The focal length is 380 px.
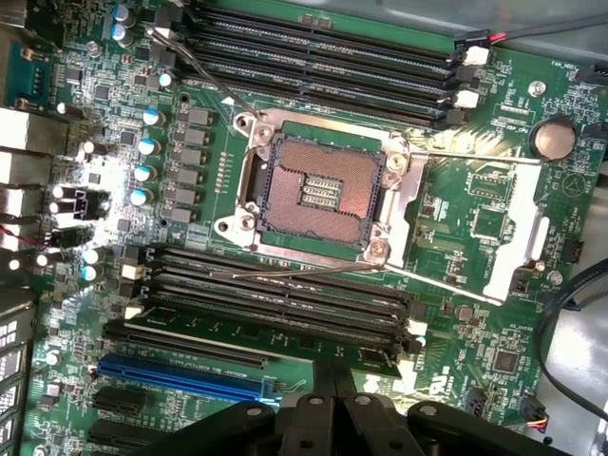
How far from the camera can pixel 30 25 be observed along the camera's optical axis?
6.73 inches

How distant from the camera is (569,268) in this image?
0.203 meters

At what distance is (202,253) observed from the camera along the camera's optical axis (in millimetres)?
203

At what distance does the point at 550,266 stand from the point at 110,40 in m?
0.264

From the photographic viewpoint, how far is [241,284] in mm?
203

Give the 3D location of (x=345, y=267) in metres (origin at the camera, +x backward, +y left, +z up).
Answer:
(-0.199, -0.022, -0.019)

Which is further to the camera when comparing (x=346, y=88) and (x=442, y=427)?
(x=346, y=88)

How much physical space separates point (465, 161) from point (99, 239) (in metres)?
0.203

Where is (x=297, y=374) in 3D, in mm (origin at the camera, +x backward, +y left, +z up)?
(-211, 3, -80)

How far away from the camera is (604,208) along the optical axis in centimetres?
21.0

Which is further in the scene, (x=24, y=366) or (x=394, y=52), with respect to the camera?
(x=24, y=366)

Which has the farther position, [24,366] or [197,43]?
[24,366]

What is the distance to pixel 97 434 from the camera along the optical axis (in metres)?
0.205

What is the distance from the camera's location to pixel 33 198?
0.194 meters

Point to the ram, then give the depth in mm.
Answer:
[285,335], 196 mm

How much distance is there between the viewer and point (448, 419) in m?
0.095

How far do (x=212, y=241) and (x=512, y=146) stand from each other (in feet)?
0.550

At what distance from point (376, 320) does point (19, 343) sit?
0.194 meters

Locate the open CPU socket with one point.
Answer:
(323, 185)
